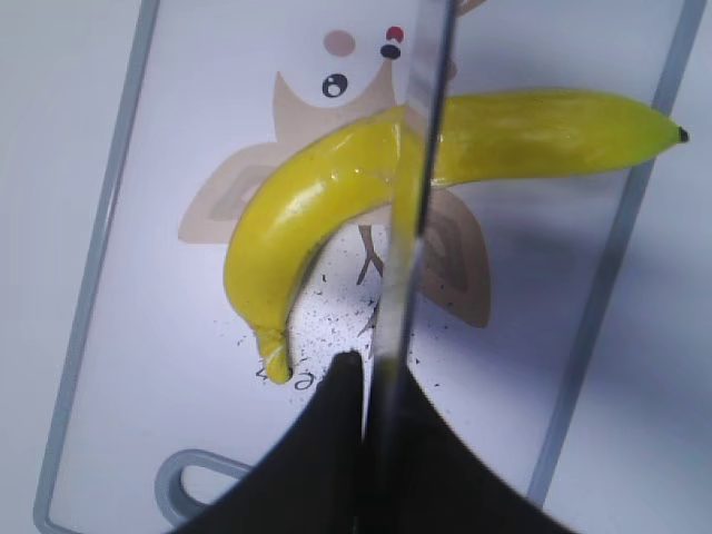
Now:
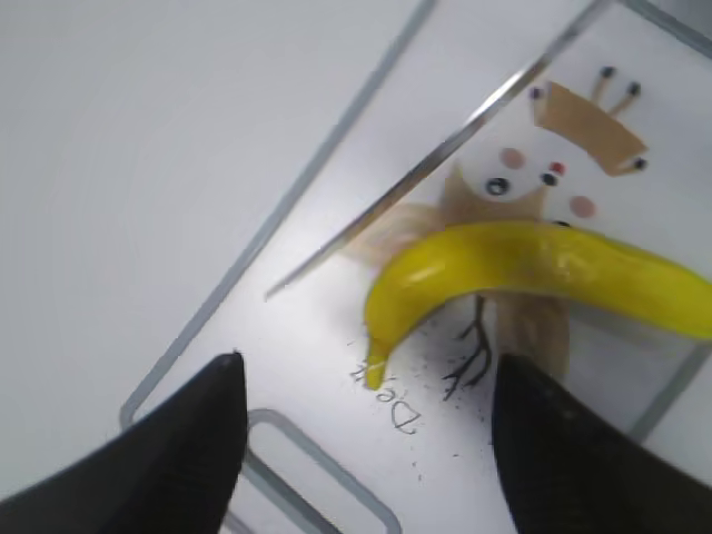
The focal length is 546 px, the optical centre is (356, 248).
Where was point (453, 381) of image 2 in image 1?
[370, 332]
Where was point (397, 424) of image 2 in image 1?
hidden
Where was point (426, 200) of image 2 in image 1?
[261, 138]
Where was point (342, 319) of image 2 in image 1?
[221, 316]
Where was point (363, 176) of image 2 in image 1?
[175, 139]
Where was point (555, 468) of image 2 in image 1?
on the gripper
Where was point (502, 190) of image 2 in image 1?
[341, 88]
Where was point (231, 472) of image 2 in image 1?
on the gripper
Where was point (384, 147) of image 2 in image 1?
[185, 94]
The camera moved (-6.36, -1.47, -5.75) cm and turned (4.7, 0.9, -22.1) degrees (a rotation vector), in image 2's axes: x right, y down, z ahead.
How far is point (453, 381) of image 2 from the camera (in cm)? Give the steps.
In image 1: (370, 332)
Lens distortion: small
With the camera's turn undone = (370, 332) rotated by (-4.7, -0.9, 22.1) degrees = (320, 375)
Disparity in x = 320 − 453 = -133 px
Pixels from centre = 320 − 356 = -36 px
Depth = (focal length × move right − pixels from centre × move ahead) ÷ disparity = (546 × (-6.36) − (-36) × (-5.75)) ÷ (-133) = (-3472.56 − 207) ÷ (-133) = -3679.56 ÷ (-133) = 27.7 cm
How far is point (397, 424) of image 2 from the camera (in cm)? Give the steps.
In image 1: hidden, so can't triangulate
Estimated depth ≈ 28.2 cm
